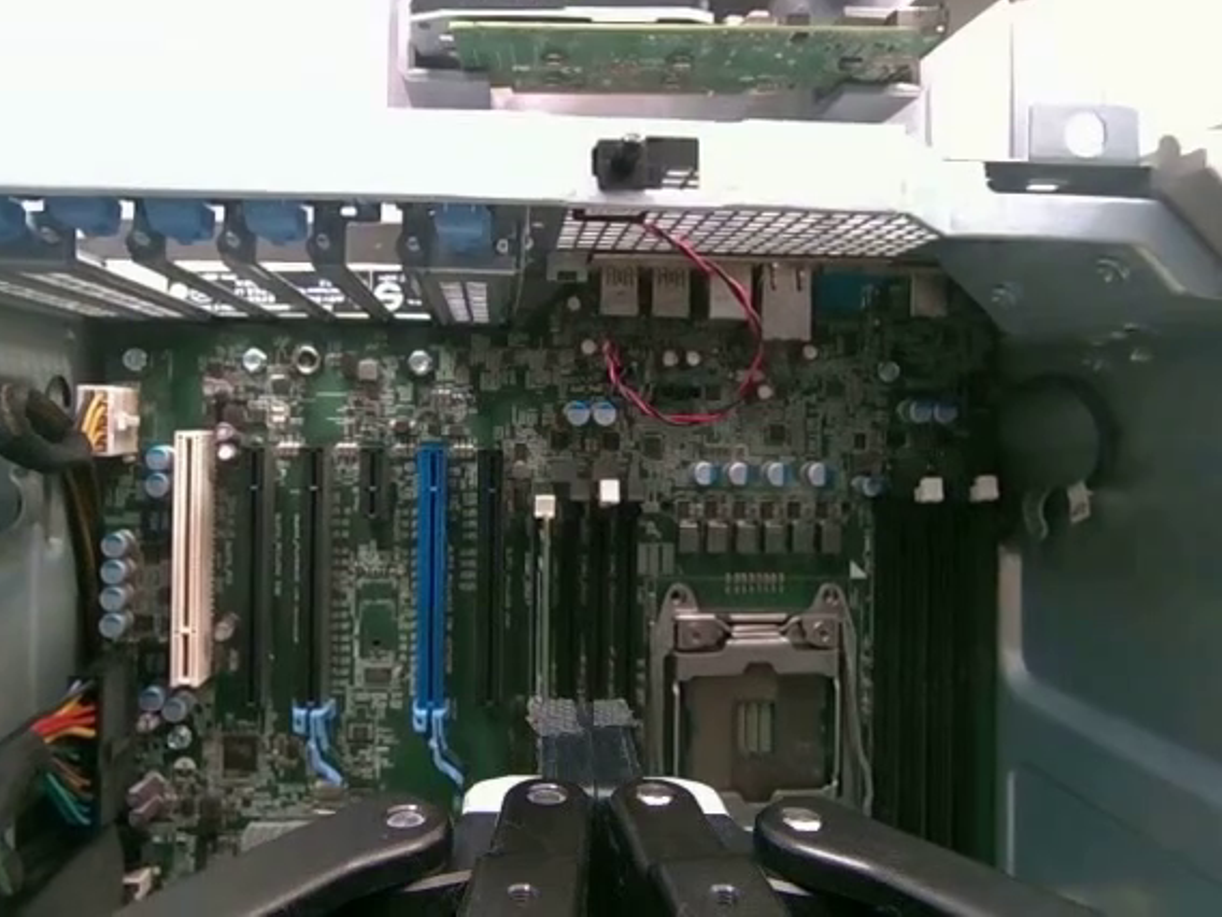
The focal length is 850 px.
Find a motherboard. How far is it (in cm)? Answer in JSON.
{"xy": [405, 541], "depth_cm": 30.3}
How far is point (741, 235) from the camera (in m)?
0.247
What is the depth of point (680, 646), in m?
0.301
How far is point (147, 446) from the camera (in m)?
0.298
